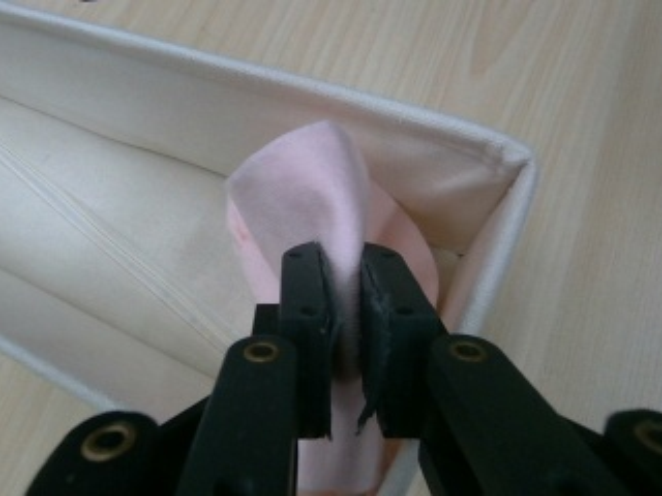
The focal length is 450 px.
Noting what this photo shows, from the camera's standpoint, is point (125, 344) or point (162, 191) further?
point (162, 191)

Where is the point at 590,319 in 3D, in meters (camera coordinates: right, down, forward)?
(0.109, 0.030, 0.195)

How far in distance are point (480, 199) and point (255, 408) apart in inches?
3.99

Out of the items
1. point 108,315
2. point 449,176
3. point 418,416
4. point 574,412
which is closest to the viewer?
point 418,416

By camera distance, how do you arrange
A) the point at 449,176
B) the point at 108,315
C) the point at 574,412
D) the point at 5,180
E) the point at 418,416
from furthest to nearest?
1. the point at 5,180
2. the point at 108,315
3. the point at 574,412
4. the point at 449,176
5. the point at 418,416

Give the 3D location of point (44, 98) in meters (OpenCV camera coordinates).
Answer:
(-0.151, -0.079, 0.226)

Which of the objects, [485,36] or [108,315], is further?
[485,36]

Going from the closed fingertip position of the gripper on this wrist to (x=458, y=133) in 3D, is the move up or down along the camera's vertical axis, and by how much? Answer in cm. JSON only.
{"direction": "up", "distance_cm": 3.6}

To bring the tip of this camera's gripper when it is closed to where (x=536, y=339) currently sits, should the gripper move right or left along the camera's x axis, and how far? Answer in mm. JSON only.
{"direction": "right", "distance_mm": 84}

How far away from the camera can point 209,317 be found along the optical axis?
0.20 meters

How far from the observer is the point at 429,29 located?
0.25 meters

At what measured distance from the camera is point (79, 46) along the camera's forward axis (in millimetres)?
156

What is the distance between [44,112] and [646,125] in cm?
31.4

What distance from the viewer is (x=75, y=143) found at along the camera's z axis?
0.789 ft

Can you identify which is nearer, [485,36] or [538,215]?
[538,215]

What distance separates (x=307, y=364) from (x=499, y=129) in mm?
190

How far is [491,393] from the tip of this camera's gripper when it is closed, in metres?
0.06

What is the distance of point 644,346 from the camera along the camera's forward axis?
0.622ft

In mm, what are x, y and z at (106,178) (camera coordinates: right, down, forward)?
(-119, -37, 230)

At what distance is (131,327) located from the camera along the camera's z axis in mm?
205

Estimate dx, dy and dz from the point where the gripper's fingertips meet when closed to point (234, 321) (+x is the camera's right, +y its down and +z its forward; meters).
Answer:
(-0.046, 0.026, 0.086)

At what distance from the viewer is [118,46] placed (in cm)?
14.5

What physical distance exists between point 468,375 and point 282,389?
0.03m

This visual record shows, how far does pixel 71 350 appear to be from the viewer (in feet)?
0.46

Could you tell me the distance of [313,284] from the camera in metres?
0.09
